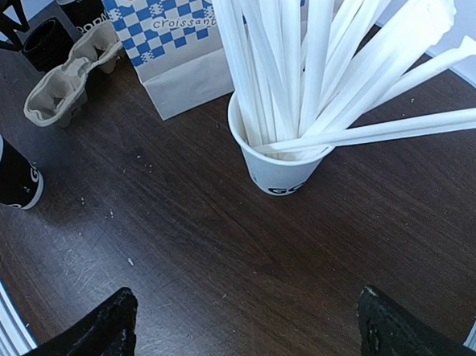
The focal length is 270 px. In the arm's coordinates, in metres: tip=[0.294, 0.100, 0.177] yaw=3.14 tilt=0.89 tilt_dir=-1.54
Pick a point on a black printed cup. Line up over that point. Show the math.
Black printed cup: pixel (12, 182)
Spot straight below the gripper: (255, 297)
Error right in the picture ≈ -0.282 m
Error up in the picture ≈ 0.100 m
Picture right, in the arm's axes = (cos(yaw), sin(yaw)) = (cos(3.14), sin(3.14)) = (-1.000, 0.002)
Picture up, in the arm's axes = (-sin(yaw), cos(yaw)) = (-0.002, -1.000)
Move = error right × picture right + error up × picture up = -0.282 × (-1.000, 0.002) + 0.100 × (-0.002, -1.000) = (0.282, -0.101) m
Goal = tip + move = (0.294, 0.100) + (0.282, -0.101) = (0.576, -0.001) m
Distance to move = √(0.282² + (-0.101)²) = 0.300 m
Lined up to begin with (within 0.02 m)? 0.300 ≥ 0.02, so no
